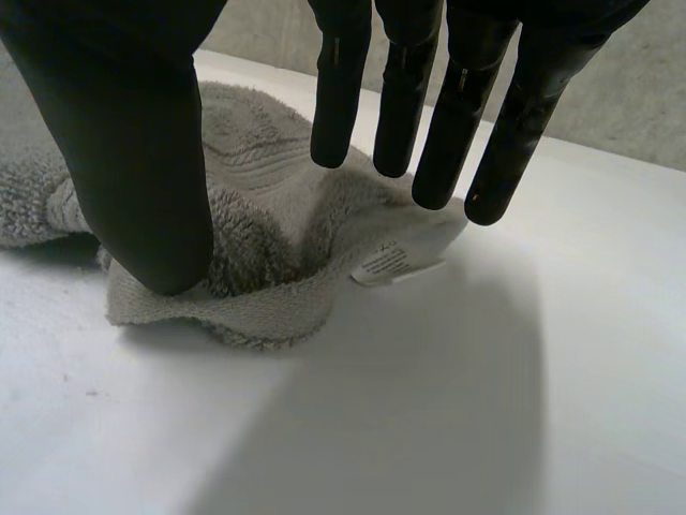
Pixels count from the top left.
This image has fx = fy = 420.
**Question:** What distance separates the spot at pixel (412, 371) from the camera?
**Answer:** Looks like 24.8 centimeters.

**Question:** Which one is more in the foreground, the spot at pixel (56, 447) or the spot at pixel (605, 47)?
**Answer:** The spot at pixel (56, 447) is closer.

**Question:** Say the depth of the spot at pixel (578, 136).
**Answer:** Looks like 55.9 centimeters.

